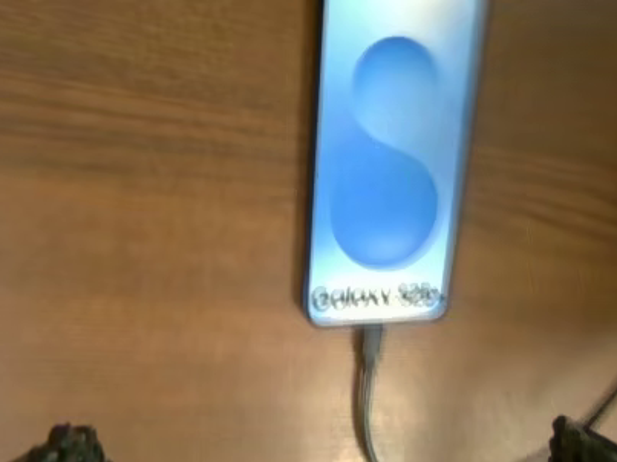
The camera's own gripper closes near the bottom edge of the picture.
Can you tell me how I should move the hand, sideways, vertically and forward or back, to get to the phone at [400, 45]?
right by 3.0 centimetres, then up by 6.8 centimetres, then forward by 16.1 centimetres
